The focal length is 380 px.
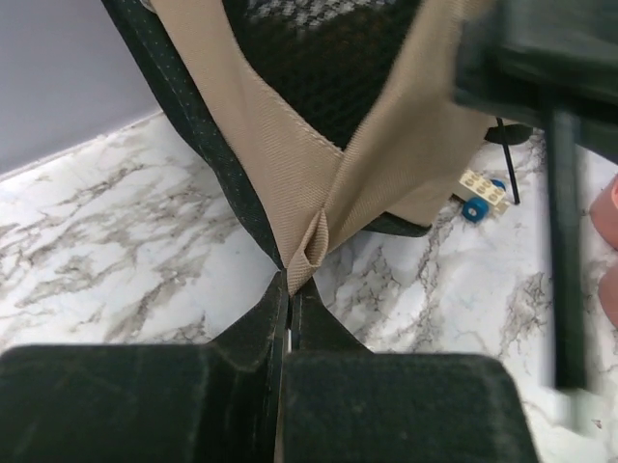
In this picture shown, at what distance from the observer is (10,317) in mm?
326

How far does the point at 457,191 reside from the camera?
0.462 meters

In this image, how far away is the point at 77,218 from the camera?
0.398 meters

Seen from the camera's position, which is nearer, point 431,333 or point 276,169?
point 276,169

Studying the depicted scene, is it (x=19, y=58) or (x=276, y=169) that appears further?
(x=19, y=58)

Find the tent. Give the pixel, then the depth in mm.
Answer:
[291,155], 135 mm

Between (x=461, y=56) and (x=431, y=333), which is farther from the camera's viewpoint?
(x=431, y=333)

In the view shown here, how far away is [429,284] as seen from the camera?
39.3 cm

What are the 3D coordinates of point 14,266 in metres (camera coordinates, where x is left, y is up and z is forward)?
(0.283, -0.029, 0.356)

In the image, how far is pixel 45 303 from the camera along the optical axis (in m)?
0.337

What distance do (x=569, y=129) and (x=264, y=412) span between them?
0.220 ft

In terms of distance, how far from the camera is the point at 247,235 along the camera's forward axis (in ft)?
1.334

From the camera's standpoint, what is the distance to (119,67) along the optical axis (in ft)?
1.510

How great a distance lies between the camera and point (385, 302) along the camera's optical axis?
14.75 inches

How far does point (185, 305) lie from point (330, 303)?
136 millimetres

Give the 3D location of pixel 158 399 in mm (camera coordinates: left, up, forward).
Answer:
(13, -14, 32)

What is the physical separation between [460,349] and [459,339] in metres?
0.010

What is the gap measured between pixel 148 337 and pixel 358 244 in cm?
22.7
